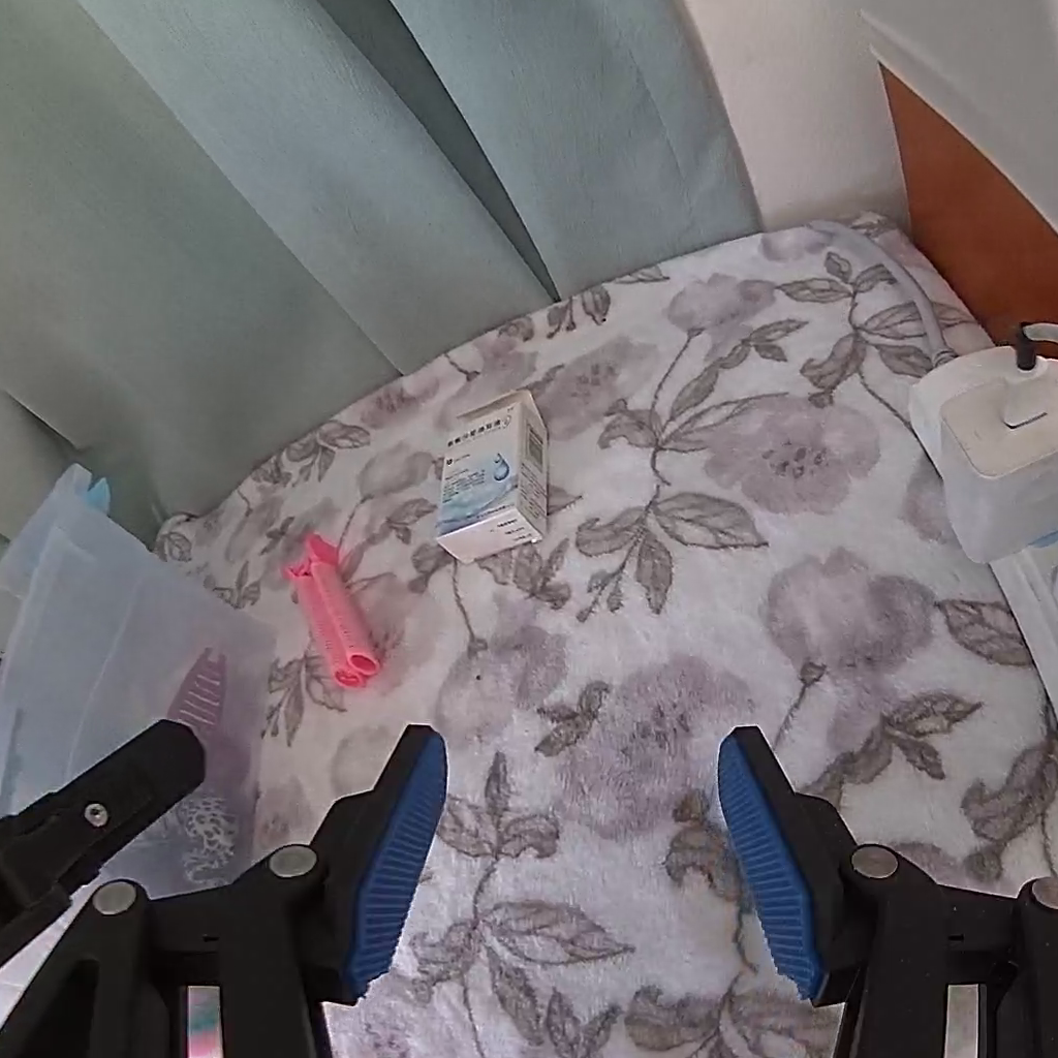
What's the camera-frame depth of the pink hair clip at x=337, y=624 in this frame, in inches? 11.9 in
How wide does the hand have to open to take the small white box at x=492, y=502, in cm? 5.2 cm
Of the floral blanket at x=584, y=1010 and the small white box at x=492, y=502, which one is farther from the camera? The small white box
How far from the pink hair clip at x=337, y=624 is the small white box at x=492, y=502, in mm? 104 mm
